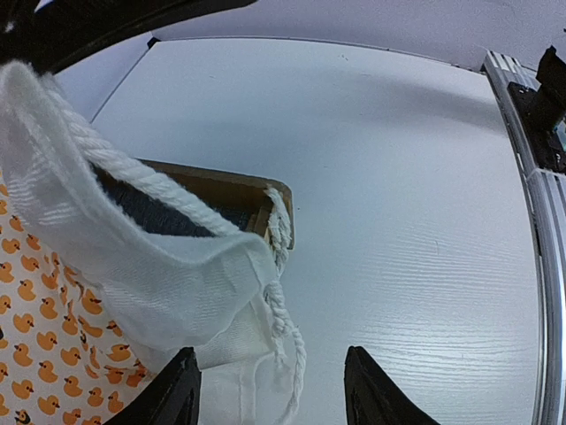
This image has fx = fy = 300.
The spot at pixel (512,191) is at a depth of 12.8 inches.
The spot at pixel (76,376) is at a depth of 6.5 inches.
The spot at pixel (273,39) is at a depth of 21.3 inches.
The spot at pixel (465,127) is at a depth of 15.2 inches.
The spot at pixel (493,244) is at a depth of 11.6 inches.
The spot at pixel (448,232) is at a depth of 12.1 inches.
